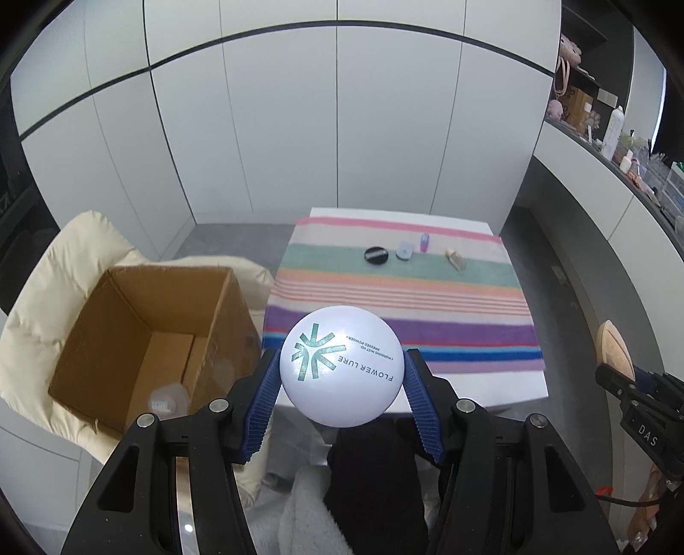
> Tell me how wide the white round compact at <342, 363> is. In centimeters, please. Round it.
Looks like 5 centimeters.
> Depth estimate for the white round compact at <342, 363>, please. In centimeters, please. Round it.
Roughly 11 centimeters from the viewpoint.
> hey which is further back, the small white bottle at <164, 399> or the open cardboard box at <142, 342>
The open cardboard box is farther.
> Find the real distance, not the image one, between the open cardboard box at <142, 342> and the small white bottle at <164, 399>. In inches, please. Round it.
Roughly 7 inches in a straight line.
